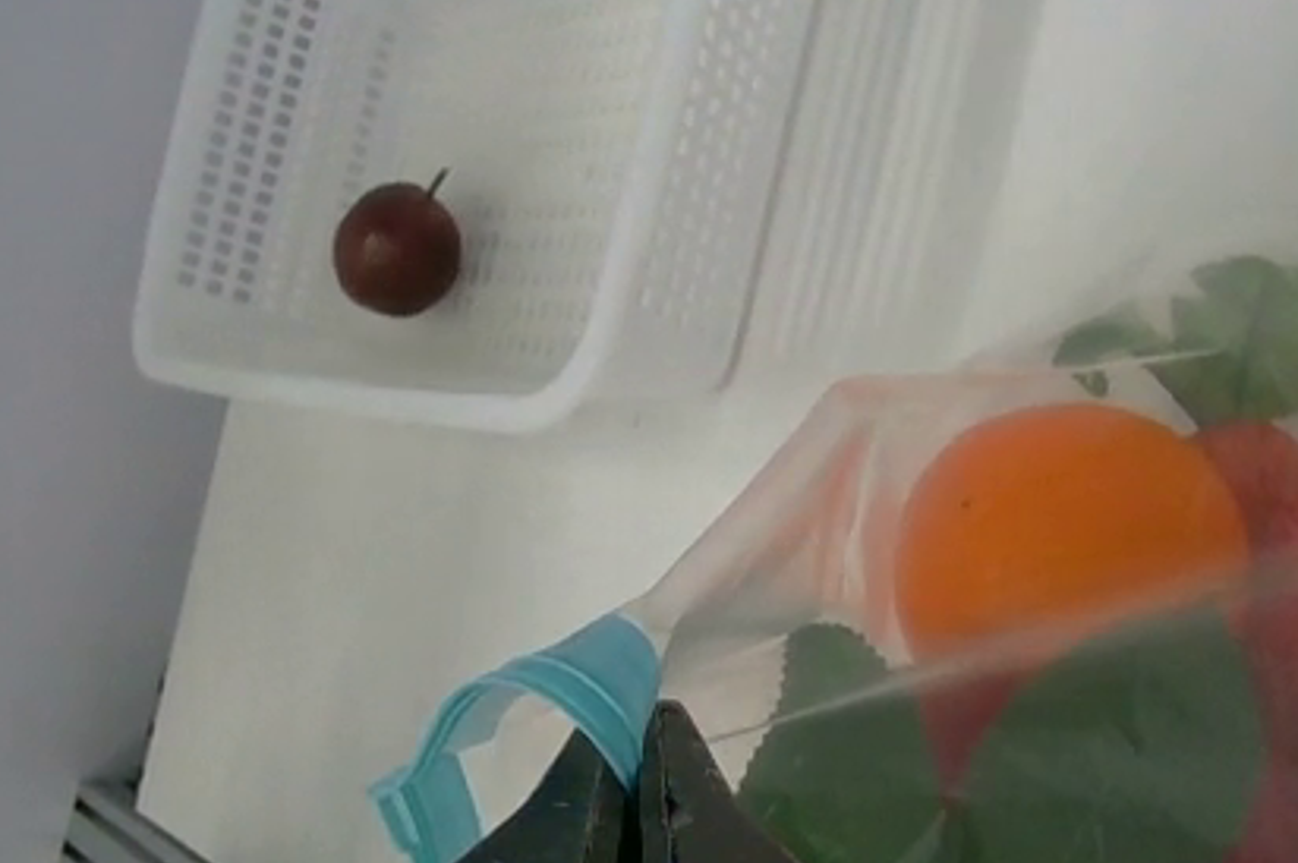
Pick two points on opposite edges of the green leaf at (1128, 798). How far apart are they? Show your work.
Physical size ≈ 5.3 cm
Edges: (965, 793), (1248, 803)
Size in the image = √((1248 - 965)² + (803 - 793)²) = 283 px
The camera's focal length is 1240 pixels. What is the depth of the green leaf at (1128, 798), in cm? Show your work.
Depth = focal length · physical size / size in the image = 1240 · 5.3 / 283 = 23.2 cm
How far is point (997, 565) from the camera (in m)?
0.24
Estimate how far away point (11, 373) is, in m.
0.73
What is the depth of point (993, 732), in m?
0.23
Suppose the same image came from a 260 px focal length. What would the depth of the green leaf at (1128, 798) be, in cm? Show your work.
Depth = focal length · physical size / size in the image = 260 · 5.3 / 283 = 4.9 cm
